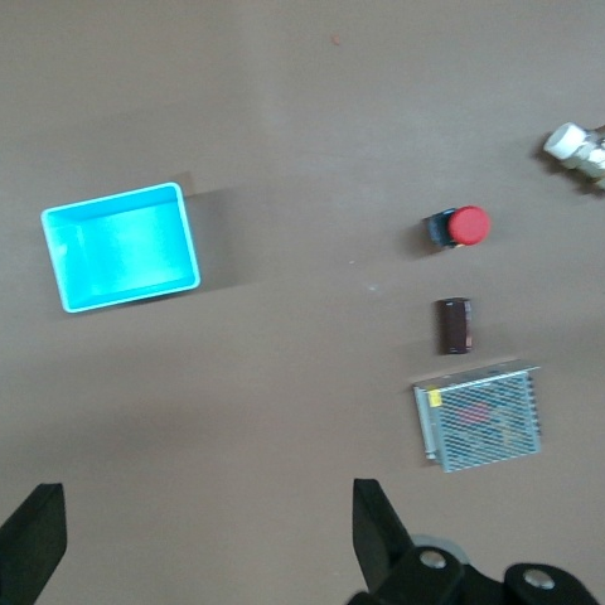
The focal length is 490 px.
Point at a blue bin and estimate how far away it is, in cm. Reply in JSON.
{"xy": [121, 248], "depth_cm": 57.0}
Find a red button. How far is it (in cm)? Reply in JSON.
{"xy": [469, 223], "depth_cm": 48.3}
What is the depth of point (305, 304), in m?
0.572
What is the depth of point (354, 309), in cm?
57.1
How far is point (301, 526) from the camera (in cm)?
60.6
